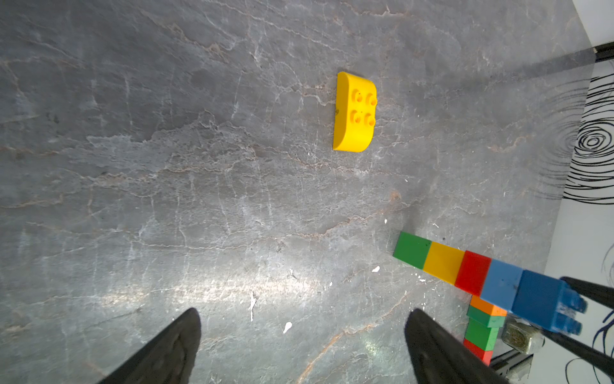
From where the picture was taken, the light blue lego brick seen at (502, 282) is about 6.5 in away.
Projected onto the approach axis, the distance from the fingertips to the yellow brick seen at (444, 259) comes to 3.9 in.
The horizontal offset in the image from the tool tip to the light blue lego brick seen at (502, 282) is 6.1 in to the right.
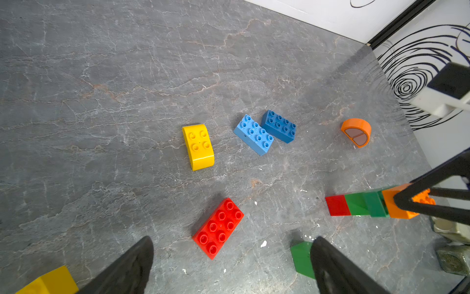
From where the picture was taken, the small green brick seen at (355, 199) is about 10.2 in away.
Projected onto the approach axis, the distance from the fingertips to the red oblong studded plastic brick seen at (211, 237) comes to 2.7 in.
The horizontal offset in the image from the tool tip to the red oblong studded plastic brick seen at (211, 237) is 1.0 in to the left.
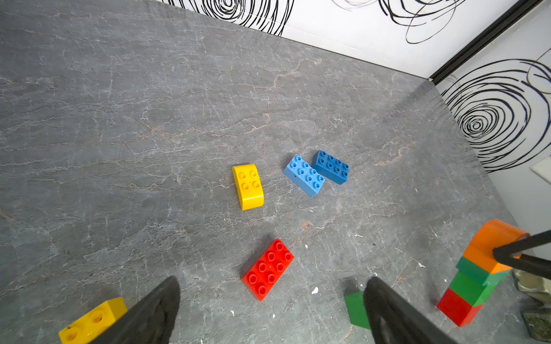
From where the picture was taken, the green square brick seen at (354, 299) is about 10.1 in away.
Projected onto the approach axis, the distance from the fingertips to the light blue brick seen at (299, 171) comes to 8.4 in.
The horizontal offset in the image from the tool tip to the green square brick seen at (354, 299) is 4.3 in to the right.
